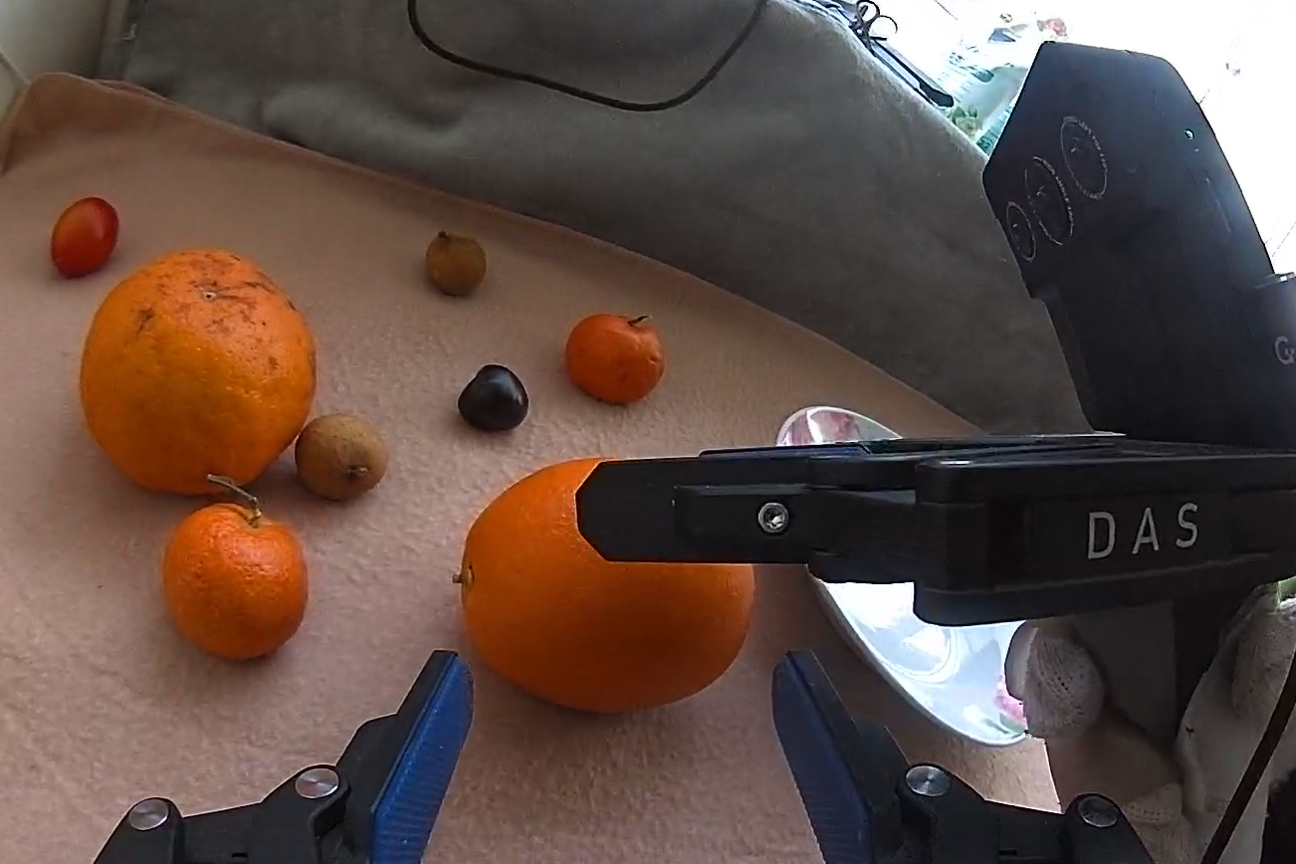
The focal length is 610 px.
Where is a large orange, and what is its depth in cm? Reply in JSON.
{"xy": [582, 630], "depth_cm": 12.8}
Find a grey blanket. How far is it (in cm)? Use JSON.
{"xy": [809, 185], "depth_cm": 29.1}
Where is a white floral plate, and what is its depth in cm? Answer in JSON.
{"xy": [947, 670], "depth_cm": 24.3}
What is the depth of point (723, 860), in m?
0.145
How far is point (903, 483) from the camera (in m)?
0.082
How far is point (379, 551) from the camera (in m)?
0.163
